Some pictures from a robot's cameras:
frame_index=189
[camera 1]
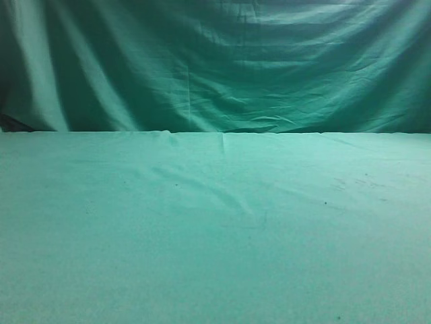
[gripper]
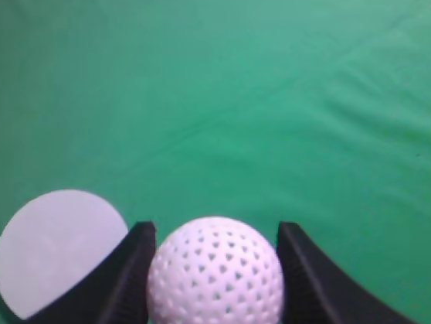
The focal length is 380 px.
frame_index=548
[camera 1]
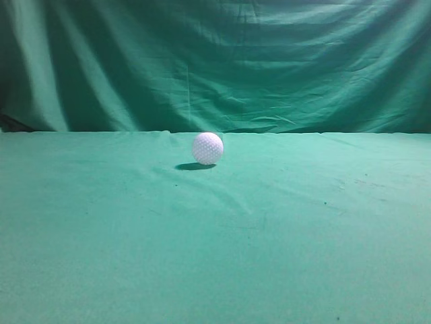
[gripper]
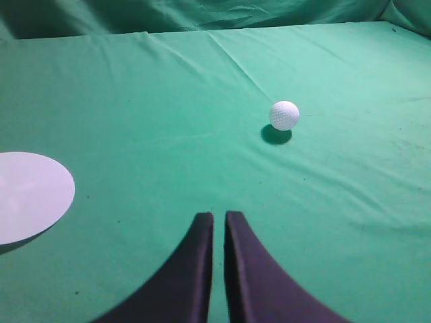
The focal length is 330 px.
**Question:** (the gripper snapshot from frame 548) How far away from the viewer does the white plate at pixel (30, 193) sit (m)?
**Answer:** The estimated depth of the white plate at pixel (30, 193) from the camera is 0.323 m.

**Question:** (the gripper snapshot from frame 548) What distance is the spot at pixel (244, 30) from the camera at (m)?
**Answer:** The spot at pixel (244, 30) is at a depth of 0.747 m.

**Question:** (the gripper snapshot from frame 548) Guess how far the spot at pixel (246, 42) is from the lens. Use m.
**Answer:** The depth of the spot at pixel (246, 42) is 0.698 m.

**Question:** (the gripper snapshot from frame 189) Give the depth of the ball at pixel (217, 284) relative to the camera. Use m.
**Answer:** Measured from the camera, the ball at pixel (217, 284) is 0.092 m away.

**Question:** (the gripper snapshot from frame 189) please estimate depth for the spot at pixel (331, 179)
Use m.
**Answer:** The distance between the camera and the spot at pixel (331, 179) comes out to 0.316 m.

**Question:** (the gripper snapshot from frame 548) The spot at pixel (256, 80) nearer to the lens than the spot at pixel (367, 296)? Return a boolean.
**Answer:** False

